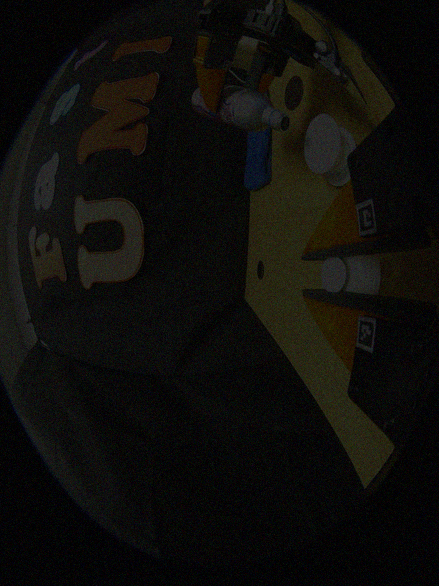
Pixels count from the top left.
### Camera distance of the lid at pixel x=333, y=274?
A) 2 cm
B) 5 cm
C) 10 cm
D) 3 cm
C) 10 cm

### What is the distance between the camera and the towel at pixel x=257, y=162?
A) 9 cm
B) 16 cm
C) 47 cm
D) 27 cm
C) 47 cm

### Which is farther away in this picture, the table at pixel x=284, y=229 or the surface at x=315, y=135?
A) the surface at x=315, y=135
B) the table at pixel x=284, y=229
B) the table at pixel x=284, y=229

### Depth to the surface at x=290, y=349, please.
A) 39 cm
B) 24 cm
A) 39 cm

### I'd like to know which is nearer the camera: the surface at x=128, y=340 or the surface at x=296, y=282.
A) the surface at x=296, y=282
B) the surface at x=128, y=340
A) the surface at x=296, y=282

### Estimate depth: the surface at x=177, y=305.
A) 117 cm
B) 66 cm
B) 66 cm

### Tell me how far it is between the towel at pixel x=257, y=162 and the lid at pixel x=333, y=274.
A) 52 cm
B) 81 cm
A) 52 cm

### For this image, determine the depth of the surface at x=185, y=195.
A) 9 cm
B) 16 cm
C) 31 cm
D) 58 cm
D) 58 cm

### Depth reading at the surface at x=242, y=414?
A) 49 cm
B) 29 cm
A) 49 cm

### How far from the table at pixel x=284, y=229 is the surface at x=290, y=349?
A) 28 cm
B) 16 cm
A) 28 cm

